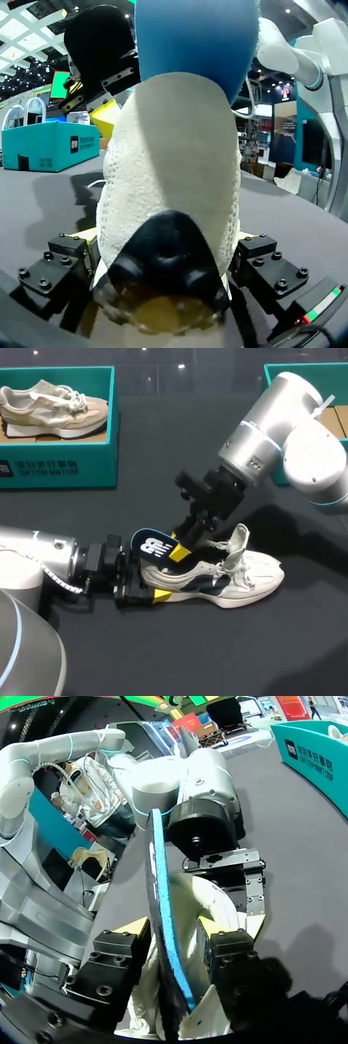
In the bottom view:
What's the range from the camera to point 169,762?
263mm

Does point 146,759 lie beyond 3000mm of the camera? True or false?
false

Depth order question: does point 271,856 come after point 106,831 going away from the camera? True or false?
false

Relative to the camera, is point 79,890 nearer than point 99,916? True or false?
false

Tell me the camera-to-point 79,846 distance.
2140mm

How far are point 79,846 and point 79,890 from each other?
1521mm

